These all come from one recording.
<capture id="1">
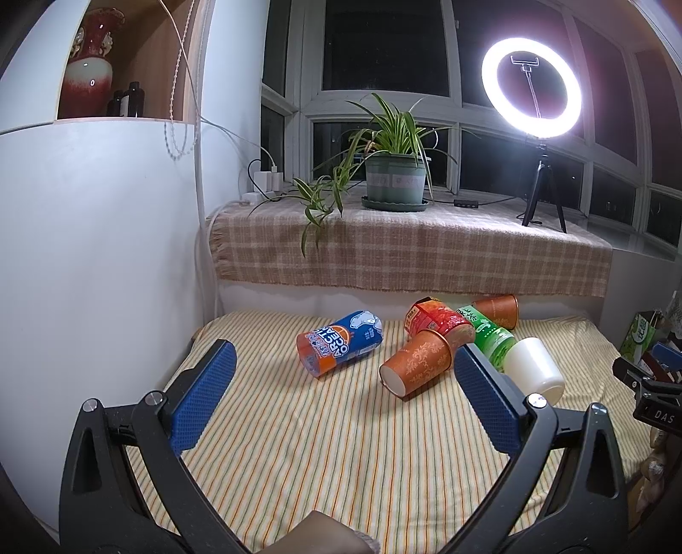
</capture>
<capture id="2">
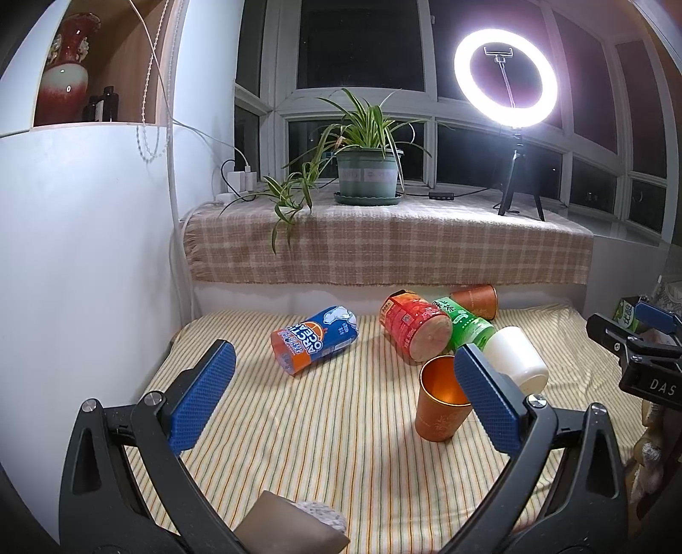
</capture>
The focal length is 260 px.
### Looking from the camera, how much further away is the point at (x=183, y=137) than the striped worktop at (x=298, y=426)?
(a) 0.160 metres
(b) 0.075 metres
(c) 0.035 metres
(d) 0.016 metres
a

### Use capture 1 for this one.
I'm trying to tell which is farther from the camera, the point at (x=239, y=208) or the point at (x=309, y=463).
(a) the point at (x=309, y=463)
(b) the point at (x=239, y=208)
b

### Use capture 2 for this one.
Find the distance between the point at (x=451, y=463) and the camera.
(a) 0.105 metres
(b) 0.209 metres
b

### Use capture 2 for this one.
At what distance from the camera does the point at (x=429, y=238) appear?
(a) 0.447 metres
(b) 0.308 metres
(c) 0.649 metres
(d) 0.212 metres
a

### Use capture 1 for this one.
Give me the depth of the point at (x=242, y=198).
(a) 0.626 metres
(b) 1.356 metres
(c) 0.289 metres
a

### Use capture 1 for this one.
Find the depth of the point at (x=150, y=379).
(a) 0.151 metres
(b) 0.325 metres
b

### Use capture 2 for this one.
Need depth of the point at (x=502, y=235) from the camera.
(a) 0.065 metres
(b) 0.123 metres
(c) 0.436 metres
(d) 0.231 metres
c

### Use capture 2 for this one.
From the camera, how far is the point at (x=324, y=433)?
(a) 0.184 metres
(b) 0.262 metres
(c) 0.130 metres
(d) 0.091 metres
b

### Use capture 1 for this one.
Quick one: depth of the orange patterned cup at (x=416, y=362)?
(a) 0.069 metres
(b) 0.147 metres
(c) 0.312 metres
c

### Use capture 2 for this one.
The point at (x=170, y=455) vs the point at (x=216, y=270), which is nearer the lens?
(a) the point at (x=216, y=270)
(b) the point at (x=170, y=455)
b

